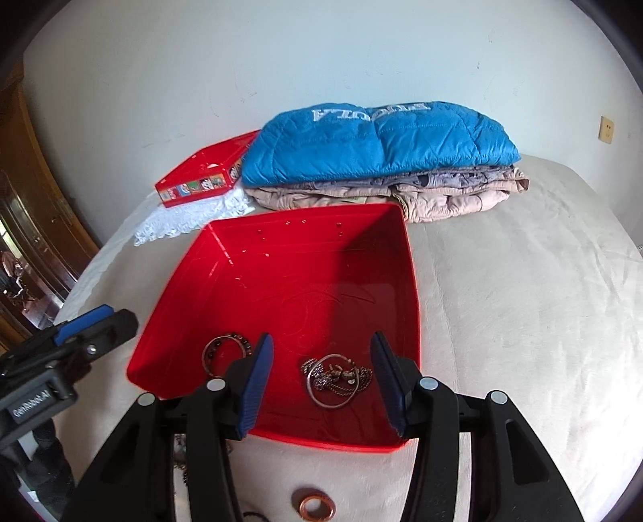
real distance the bed seen at column 523, row 301 to pixel column 476, row 259: 8.0 cm
depth to the bed seen at column 523, row 301: 20.6 cm
pixel column 242, row 183 compared to pixel column 449, row 231, nearer: pixel column 449, row 231
depth at pixel column 230, row 94: 51.0 cm
pixel column 479, row 329 depth from viewpoint: 20.3 cm
depth at pixel column 408, row 161: 31.1 cm
viewer distance to pixel column 512, row 230: 27.8 cm
